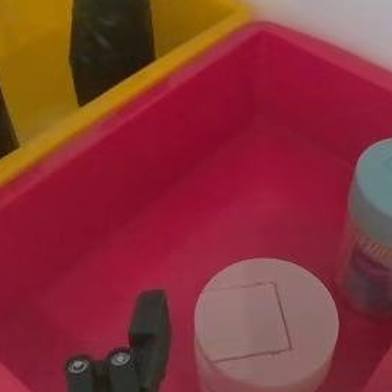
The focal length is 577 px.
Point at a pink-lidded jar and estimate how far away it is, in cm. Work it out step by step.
Location: (252, 335)
Endpoints: (195, 336), (337, 336)
Size in the image = 337 - 195 = 142 px
Real size ≈ 4.7 cm
Depth = focal length * real size / size in the image = 577 * 4.7 / 142 = 19.1 cm
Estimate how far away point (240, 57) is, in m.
0.33
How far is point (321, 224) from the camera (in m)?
0.32
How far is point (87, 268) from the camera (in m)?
0.29
